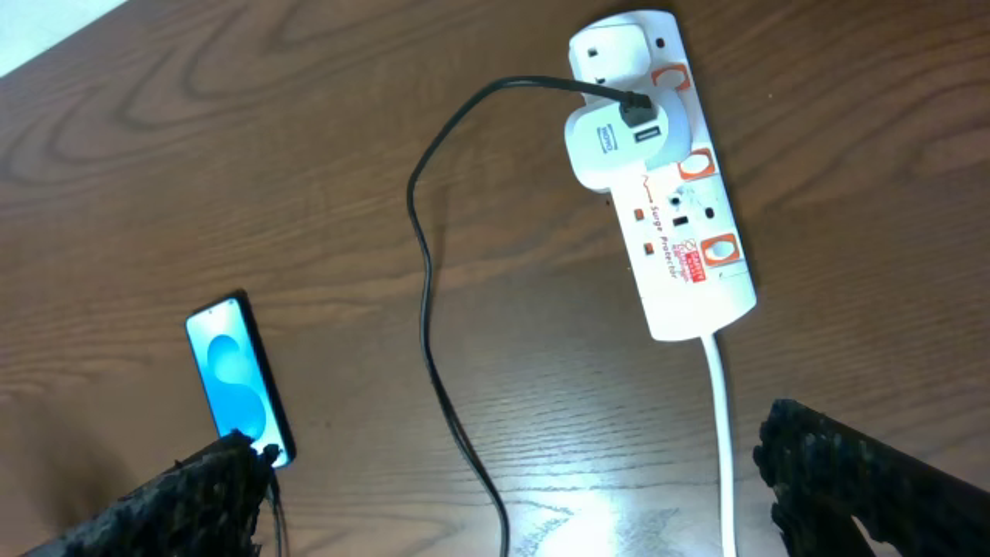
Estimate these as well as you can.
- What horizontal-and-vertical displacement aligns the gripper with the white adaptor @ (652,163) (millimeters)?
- Right: 90 millimetres, up: 11 millimetres.
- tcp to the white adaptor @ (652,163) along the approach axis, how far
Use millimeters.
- Roughly 214 millimetres.
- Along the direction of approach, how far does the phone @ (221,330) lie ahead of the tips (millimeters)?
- Roughly 320 millimetres.
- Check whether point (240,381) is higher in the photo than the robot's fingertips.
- Yes.
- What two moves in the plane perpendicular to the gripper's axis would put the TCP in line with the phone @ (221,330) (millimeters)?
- Left: 247 millimetres, down: 163 millimetres.
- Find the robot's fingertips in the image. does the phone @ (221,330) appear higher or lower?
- Higher.
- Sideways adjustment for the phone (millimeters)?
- Left: 247 millimetres.
